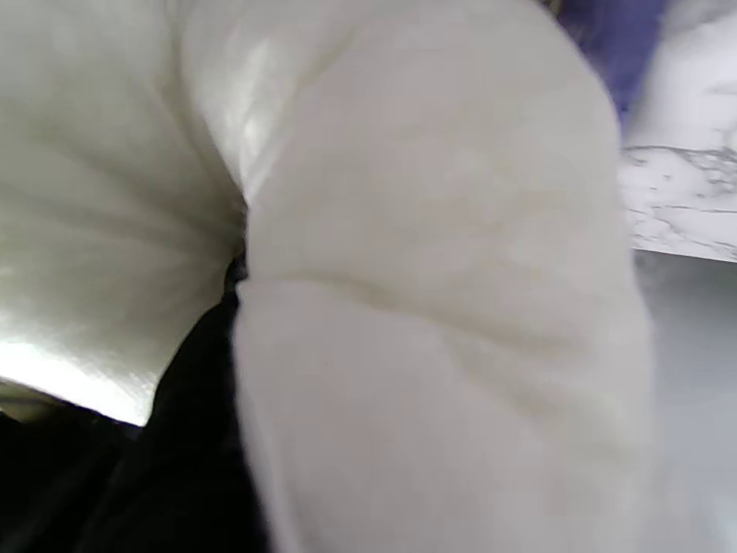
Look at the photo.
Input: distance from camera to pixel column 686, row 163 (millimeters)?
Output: Maybe 225 millimeters.
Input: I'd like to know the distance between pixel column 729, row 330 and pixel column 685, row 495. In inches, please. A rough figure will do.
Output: Close to 6 inches.
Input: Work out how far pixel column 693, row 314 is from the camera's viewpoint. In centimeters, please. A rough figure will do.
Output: That's 40 centimeters.
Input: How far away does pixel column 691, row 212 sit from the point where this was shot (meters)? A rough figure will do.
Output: I'd estimate 0.29 meters.
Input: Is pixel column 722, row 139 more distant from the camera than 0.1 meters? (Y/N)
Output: Y
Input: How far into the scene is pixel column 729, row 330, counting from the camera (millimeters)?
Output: Roughly 383 millimeters.
